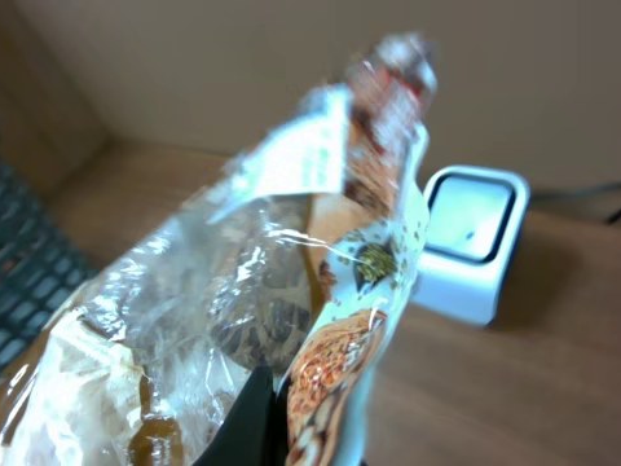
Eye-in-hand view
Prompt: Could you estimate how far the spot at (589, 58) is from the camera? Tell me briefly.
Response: Its depth is about 33.9 centimetres.

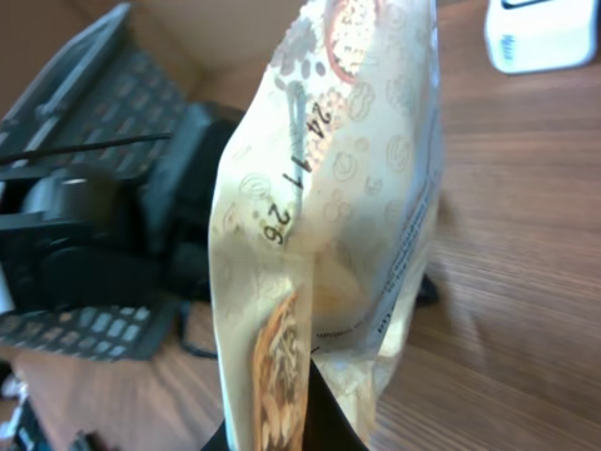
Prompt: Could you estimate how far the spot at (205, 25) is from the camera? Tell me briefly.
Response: Its depth is about 86.2 centimetres.

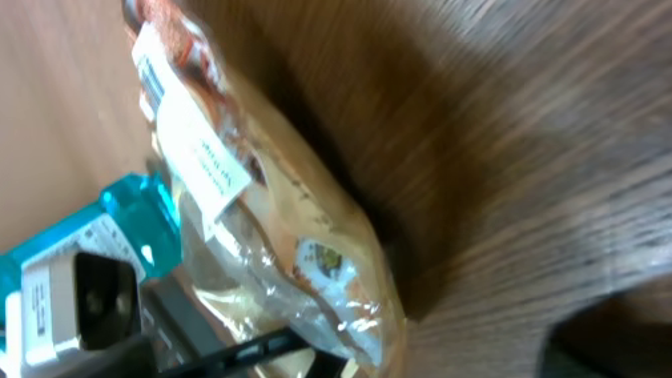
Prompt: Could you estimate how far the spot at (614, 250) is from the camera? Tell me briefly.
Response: Its depth is about 7.0 centimetres.

